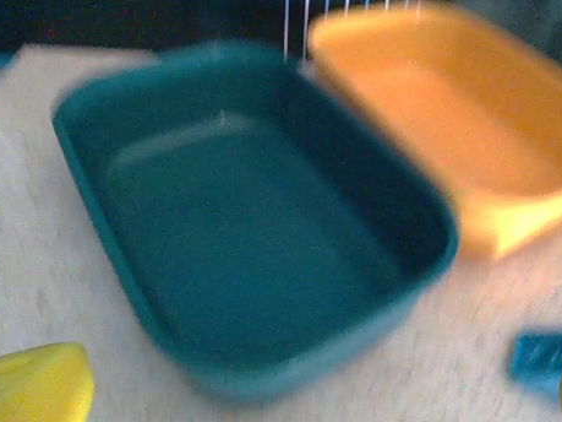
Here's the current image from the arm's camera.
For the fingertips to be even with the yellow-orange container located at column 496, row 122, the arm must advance 33 cm.
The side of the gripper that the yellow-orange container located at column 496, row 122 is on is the right.
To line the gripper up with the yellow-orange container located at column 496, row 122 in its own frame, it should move 15 cm right and 6 cm down.
